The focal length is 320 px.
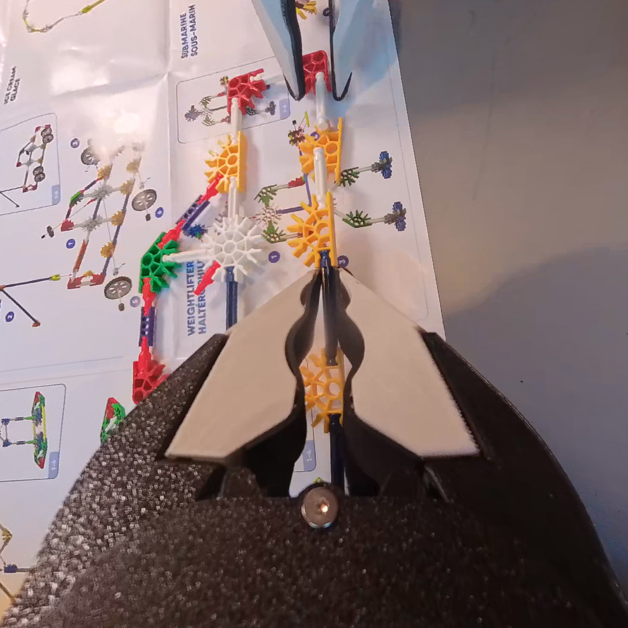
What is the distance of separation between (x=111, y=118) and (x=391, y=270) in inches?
8.46

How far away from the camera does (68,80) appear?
0.23 meters

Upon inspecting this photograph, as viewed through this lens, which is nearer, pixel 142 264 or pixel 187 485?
pixel 187 485

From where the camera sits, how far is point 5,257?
221 mm

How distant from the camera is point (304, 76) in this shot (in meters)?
0.17

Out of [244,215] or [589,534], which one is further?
[244,215]

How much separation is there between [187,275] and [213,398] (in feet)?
0.42

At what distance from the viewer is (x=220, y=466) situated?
64mm

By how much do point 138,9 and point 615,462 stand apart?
0.38 metres

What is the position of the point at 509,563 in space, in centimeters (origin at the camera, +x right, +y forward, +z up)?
(2.8, 4.5, -3.6)

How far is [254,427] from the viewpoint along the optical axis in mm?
70

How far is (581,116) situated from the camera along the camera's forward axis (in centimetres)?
14.6

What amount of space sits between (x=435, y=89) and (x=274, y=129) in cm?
9.2

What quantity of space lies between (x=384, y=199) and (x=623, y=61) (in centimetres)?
13.2

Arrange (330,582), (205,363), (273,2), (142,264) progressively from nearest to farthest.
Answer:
(330,582) < (205,363) < (273,2) < (142,264)

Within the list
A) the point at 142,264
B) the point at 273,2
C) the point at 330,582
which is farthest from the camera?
the point at 142,264

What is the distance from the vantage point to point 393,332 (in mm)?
96

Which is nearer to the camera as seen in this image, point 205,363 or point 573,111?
point 205,363

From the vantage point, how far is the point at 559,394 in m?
0.13

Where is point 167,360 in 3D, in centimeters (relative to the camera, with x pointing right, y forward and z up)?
(-8.1, 18.2, -2.6)

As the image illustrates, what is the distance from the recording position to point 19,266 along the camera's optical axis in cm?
21.7

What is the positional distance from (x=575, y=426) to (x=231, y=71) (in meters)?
0.27

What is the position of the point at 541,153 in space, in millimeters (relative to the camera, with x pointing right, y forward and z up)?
(112, 148, 79)
